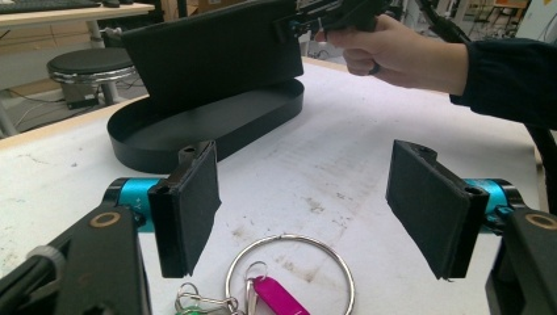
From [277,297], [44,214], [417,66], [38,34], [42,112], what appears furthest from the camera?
[42,112]

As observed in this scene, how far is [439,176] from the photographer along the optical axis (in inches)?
3.14

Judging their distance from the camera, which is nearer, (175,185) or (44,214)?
(175,185)

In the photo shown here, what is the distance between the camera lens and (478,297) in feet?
0.642

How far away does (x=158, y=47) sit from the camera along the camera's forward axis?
0.319 meters

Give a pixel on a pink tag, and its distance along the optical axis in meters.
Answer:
(279,297), 0.182 meters

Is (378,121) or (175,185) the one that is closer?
(175,185)

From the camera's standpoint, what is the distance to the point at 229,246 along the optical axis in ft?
0.735

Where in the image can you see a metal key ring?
(347, 269)

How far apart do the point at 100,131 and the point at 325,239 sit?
31.5 centimetres

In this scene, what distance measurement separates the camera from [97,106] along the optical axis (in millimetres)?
1889

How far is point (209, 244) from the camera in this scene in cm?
22.4

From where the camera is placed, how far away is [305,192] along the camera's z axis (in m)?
0.282

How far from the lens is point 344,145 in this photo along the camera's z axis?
362 mm

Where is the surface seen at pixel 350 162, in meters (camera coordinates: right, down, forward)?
(0.084, 0.007, 0.330)

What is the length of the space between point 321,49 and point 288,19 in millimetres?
3225

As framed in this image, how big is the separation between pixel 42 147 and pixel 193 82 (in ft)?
0.629

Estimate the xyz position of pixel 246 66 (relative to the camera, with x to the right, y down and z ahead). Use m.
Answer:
(-0.039, -0.112, 0.354)

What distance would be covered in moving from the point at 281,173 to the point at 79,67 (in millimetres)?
999
